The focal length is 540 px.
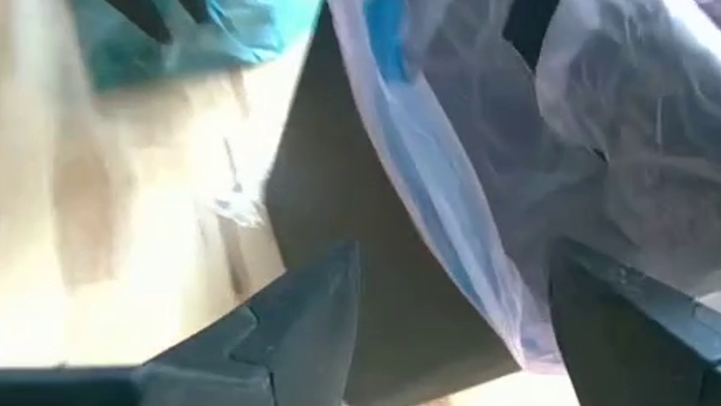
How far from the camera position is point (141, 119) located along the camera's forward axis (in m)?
0.376

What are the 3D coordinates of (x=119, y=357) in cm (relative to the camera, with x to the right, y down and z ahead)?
(-12.8, 8.2, 30.1)

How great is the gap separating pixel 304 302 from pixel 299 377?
11 mm

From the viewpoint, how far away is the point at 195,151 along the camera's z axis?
37.8 cm

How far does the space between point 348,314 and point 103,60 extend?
0.328 metres

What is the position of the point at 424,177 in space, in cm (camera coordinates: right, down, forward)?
(1.9, -0.7, 15.2)

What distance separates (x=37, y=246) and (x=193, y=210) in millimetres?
86

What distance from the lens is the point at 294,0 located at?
1.302 feet

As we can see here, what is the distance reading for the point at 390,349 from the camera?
257 mm

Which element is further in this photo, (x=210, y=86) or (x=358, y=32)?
(x=210, y=86)

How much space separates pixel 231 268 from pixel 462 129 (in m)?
0.231

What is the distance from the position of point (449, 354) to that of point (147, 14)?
229 millimetres

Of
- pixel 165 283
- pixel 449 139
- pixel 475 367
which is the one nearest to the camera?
pixel 449 139

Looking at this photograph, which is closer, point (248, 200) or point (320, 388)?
point (320, 388)

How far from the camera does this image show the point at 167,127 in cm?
38.0

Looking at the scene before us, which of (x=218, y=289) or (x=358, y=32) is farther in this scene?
(x=218, y=289)

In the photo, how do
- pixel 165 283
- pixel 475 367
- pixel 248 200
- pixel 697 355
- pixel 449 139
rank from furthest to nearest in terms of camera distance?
pixel 248 200, pixel 165 283, pixel 475 367, pixel 449 139, pixel 697 355

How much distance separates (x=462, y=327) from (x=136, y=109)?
28.2cm

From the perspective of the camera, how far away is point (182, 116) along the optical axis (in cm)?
38.9

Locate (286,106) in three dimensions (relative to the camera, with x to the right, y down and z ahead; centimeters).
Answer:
(-5.8, -7.7, 42.7)

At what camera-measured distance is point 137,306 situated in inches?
12.47

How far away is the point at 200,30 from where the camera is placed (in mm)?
374

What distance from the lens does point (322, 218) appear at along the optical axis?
28.1 centimetres
